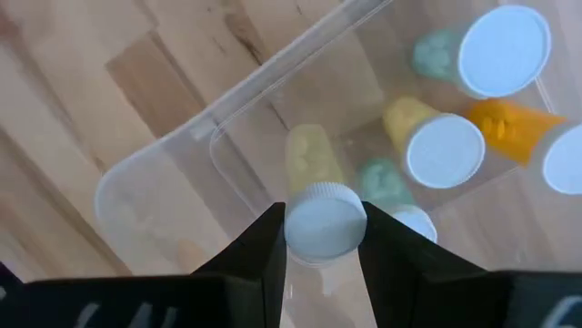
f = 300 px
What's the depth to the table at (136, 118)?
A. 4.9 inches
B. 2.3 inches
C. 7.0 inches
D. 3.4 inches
C. 7.0 inches
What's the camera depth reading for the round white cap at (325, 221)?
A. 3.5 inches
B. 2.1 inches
A. 3.5 inches
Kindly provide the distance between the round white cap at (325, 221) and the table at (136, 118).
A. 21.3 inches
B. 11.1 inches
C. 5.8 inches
C. 5.8 inches
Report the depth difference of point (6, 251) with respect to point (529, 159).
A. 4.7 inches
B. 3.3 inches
A. 4.7 inches
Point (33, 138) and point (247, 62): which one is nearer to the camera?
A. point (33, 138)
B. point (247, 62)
B. point (247, 62)
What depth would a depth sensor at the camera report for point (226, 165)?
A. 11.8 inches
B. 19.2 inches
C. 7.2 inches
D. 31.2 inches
C. 7.2 inches
